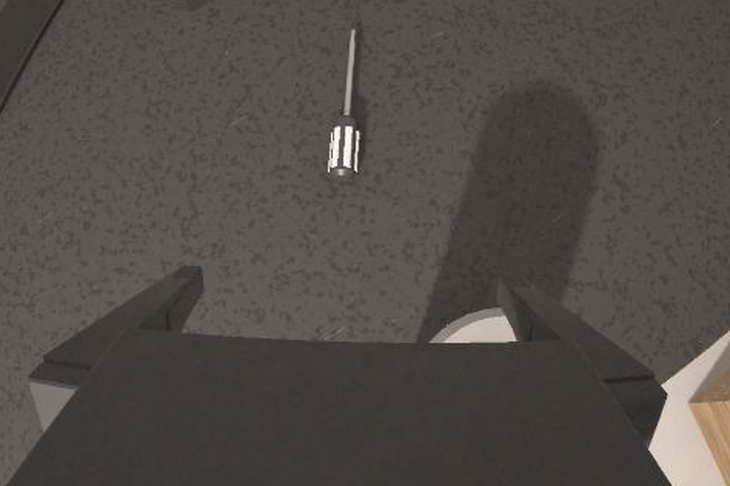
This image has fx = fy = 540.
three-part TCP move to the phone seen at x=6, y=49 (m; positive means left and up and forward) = [0.305, 0.083, 0.279]
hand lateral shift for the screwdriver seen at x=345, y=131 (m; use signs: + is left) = 0.005
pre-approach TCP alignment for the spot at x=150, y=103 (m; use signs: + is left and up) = [0.149, 0.030]
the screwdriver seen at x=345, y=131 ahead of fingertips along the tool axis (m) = 0.200
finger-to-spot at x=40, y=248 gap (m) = 0.291
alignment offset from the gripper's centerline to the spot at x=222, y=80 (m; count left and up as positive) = [0.095, 0.045]
